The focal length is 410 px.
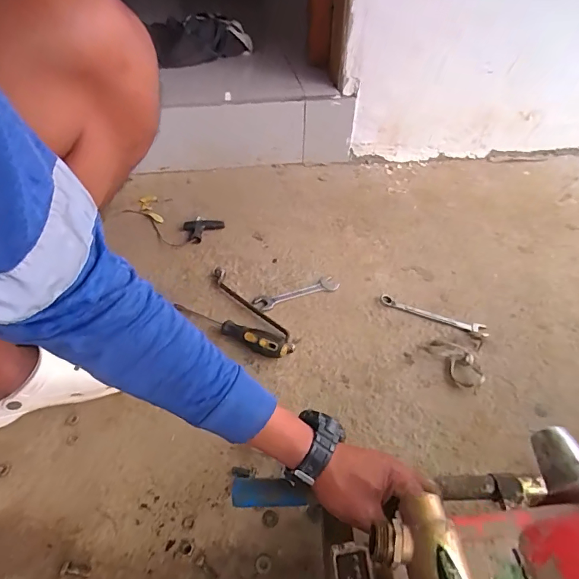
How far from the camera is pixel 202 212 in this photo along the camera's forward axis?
34.17 inches

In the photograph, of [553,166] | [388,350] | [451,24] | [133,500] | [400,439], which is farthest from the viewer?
[553,166]

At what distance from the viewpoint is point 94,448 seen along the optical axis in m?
0.529

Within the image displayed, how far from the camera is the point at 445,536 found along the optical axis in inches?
8.24

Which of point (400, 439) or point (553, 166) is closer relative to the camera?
point (400, 439)

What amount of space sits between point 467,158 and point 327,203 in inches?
18.41

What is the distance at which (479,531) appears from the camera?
0.277m

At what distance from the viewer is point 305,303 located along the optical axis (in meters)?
0.707

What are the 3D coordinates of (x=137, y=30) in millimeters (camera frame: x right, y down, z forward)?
(-114, -194, 314)

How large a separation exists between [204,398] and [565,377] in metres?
0.580

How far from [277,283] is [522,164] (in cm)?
83.8

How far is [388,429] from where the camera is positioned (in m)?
0.566

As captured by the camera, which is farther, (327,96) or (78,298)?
(327,96)

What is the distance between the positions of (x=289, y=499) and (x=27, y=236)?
346 mm

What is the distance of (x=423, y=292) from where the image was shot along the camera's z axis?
29.47 inches

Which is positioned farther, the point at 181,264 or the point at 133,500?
the point at 181,264

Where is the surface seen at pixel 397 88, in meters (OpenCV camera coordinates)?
(0.260, -0.482, 0.996)

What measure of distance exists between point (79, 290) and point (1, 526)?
1.159ft

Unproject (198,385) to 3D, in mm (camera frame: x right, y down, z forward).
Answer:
(-81, 86, 367)

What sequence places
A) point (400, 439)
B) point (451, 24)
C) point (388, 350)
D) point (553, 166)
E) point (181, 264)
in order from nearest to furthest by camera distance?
point (400, 439)
point (388, 350)
point (181, 264)
point (451, 24)
point (553, 166)

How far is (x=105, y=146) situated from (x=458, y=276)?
0.647 metres

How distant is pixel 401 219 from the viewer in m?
0.899

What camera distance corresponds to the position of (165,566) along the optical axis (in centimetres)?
44.7
